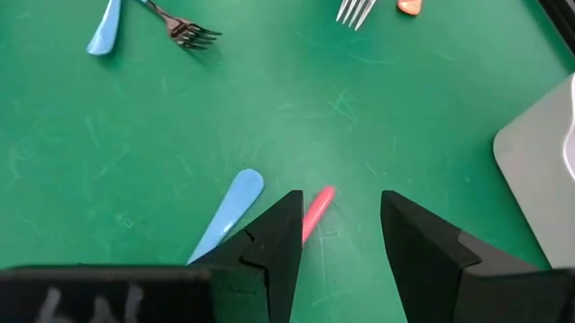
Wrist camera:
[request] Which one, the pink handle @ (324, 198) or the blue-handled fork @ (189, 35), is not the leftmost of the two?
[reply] the pink handle
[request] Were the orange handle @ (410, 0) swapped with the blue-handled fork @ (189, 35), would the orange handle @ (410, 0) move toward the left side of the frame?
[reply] yes
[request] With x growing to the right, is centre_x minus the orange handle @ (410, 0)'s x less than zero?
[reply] yes
